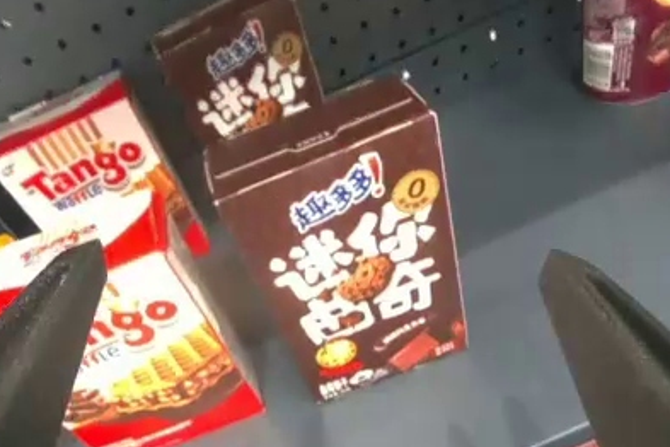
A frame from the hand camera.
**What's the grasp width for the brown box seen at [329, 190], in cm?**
8.7

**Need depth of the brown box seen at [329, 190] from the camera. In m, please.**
0.218

